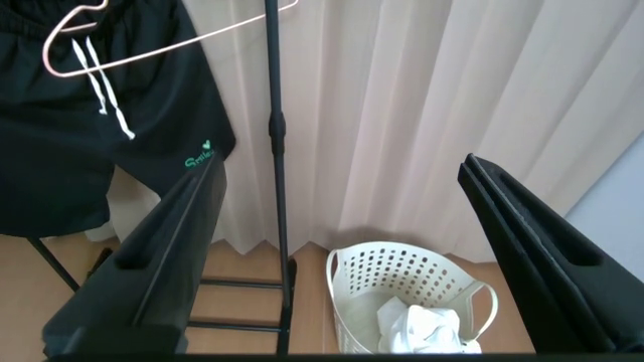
- distant one of the spot at pixel x=287, y=332, the spot at pixel x=166, y=147: The spot at pixel x=287, y=332.
- the spot at pixel x=460, y=256 distance from viewpoint: 143.2 cm.
- far object the spot at pixel x=494, y=94 vs the spot at pixel x=301, y=134: The spot at pixel x=301, y=134.
- which farther the spot at pixel x=225, y=244 vs the spot at pixel x=342, y=127: The spot at pixel x=225, y=244.
- Euclidean distance the spot at pixel x=301, y=134 to the spot at pixel x=460, y=256: 93.2 cm.
- straight-line distance the spot at pixel x=225, y=244 to the spot at pixel x=287, y=332: 47.3 cm.
